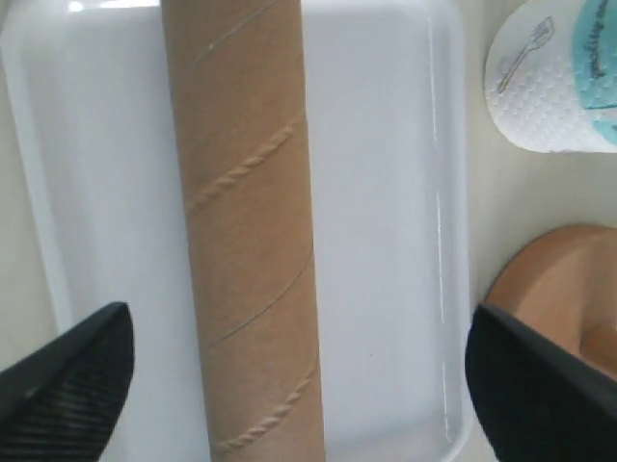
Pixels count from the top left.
[INFO] printed paper towel roll pixel: (554, 78)
[INFO] camera range to the white tray at (386, 192): 241 mm.
[INFO] farther from lens, the surface at (154, 101) or the brown cardboard tube at (246, 221): The surface at (154, 101).
